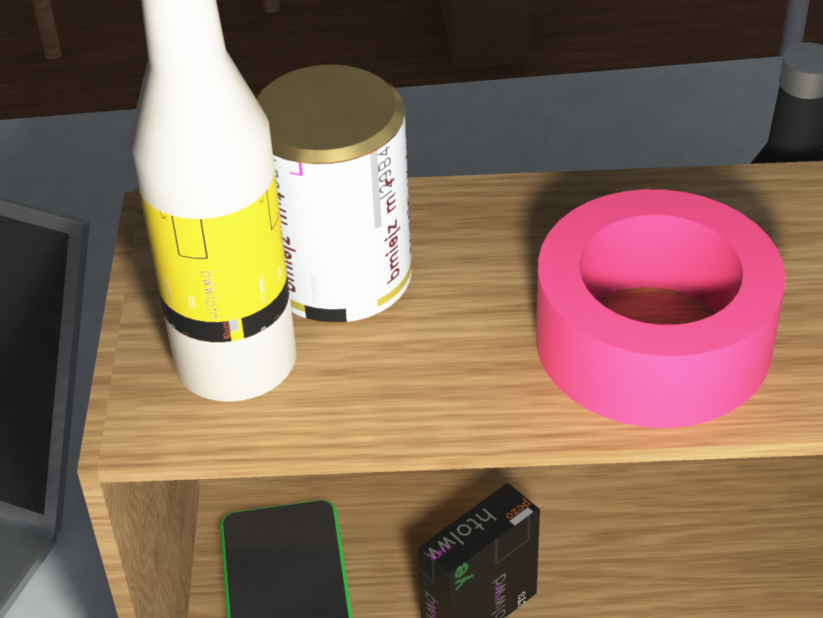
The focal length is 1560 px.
<question>Between the can and the box at (482, 560), what's closest to the camera?</question>
<answer>Of the can and the box at (482, 560), the camera is closer to the can.</answer>
<question>Please work out how wide the roll of tape is. I need it in centimeters. A rough figure will do.</question>
<answer>To grasp the roll of tape, the gripper must open about 11 centimetres.</answer>
